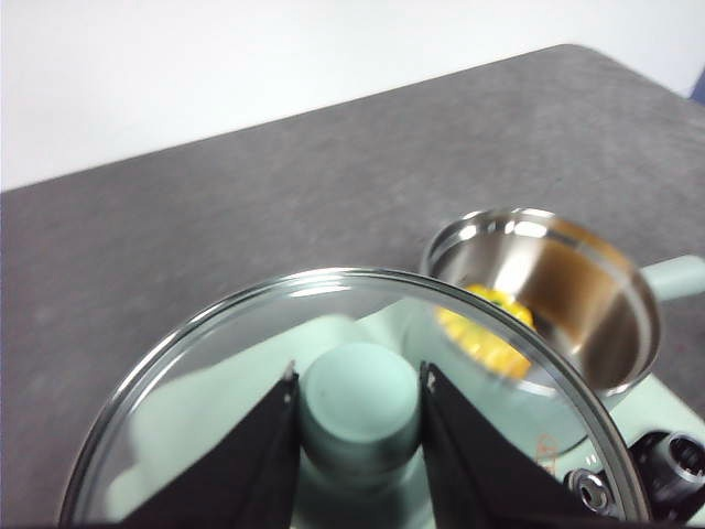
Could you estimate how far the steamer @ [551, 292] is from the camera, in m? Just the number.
0.409
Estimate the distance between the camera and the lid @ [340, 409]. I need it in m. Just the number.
0.106
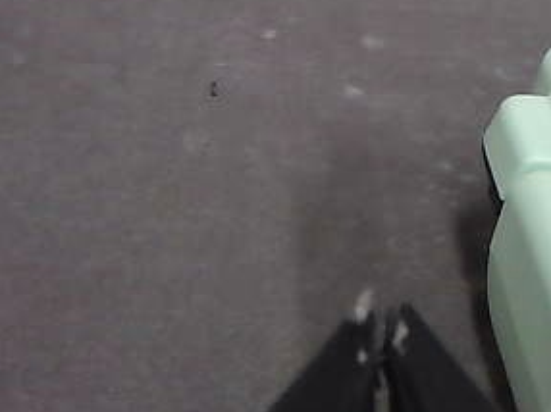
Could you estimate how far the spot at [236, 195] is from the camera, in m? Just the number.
0.388
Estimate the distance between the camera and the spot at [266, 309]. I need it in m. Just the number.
0.329
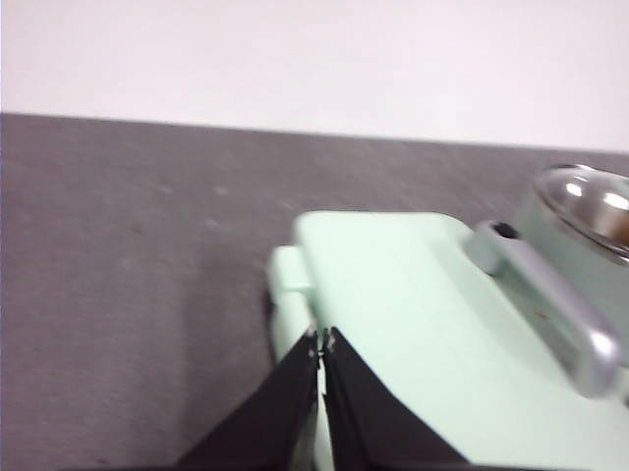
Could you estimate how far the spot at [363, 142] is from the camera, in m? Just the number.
0.758
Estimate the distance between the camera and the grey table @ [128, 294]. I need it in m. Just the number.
0.385
